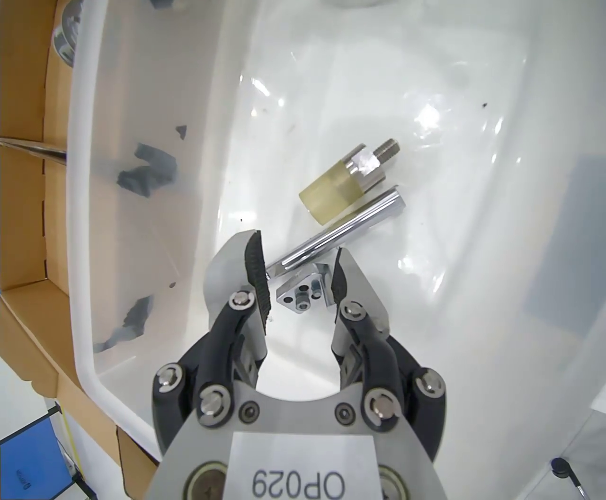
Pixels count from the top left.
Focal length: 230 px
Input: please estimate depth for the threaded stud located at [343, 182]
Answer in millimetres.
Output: 132 mm or so.
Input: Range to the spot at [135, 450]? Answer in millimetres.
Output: Maybe 203 mm.
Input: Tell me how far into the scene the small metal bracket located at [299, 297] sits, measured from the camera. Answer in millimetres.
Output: The depth is 154 mm.
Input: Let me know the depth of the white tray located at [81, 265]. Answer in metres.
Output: It's roughly 0.125 m from the lens.
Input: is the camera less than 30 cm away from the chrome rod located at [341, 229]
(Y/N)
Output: Y
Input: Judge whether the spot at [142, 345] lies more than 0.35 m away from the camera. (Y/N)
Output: N
